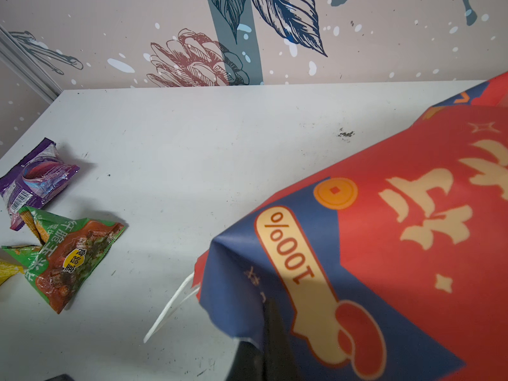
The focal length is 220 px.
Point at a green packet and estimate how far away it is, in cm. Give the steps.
Location: (60, 263)
Edge pixels: (19, 214), (92, 270)
Apparent size = sqrt((92 - 19)**2 + (270 - 214)**2) = 92 px
Actual size ~ 13.1 cm
Depth = focal length * actual size / apparent size = 220 * 13.1 / 92 = 31.3 cm
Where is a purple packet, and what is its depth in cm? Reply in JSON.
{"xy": [37, 178], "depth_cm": 38.2}
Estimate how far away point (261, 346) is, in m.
0.068
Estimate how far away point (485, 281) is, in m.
0.079
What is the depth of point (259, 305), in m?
0.086
